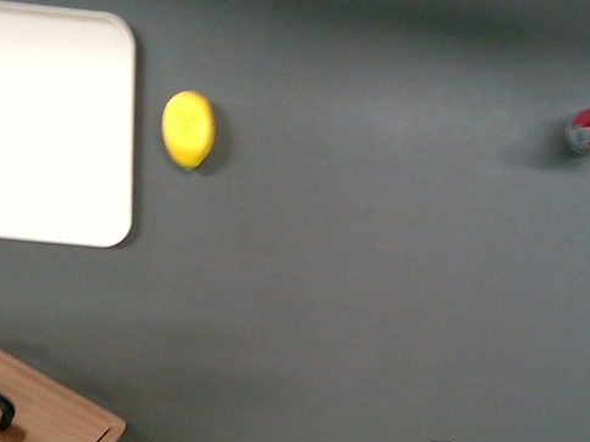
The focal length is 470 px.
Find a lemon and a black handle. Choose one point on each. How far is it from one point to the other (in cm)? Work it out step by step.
Lemon: pixel (188, 118), depth: about 53.0 cm
Black handle: pixel (5, 406), depth: about 50.0 cm
Difference in the image plane: about 37.5 cm
Depth difference = 53.0 - 50.0 = 3.0 cm
Distance = sqrt(difference in the image plane^2 + depth difference^2) = sqrt(37.5^2 + 3.0^2) = 37.6 cm
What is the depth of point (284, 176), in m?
0.582
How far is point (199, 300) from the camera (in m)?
0.612
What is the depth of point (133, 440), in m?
0.650
